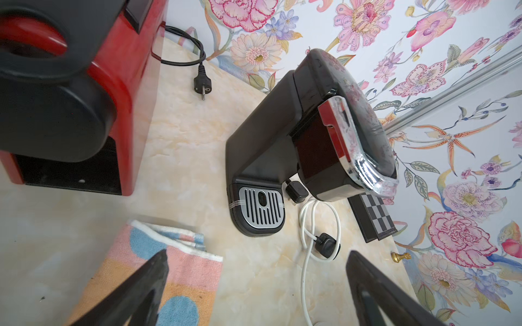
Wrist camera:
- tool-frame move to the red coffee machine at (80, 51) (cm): 8.7 to the left, 9.2 up, 4.0 forward
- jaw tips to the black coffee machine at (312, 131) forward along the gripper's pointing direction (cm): 14.7
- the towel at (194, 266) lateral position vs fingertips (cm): 7.7 to the left
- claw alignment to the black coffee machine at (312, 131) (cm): 6.5 to the right, 1.6 up
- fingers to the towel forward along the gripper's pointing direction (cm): 8.0
